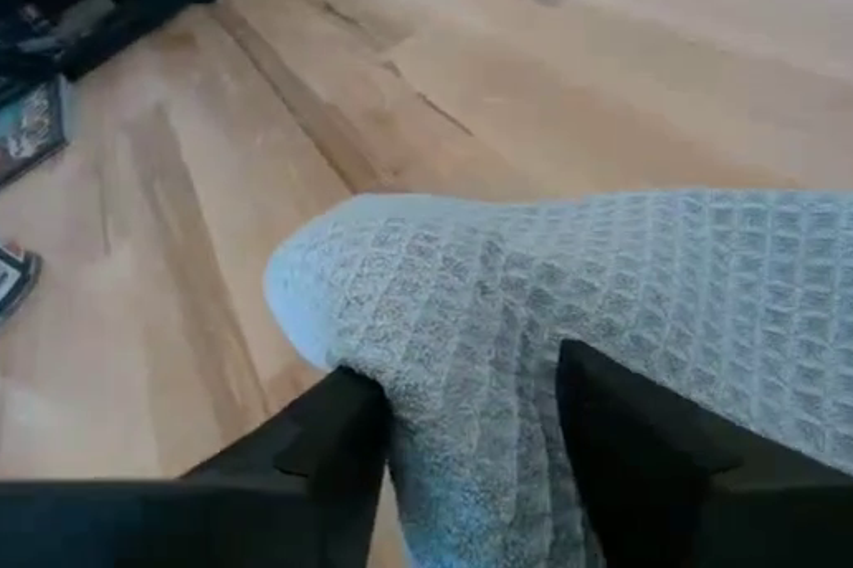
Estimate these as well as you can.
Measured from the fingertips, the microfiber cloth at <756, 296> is 71mm away.
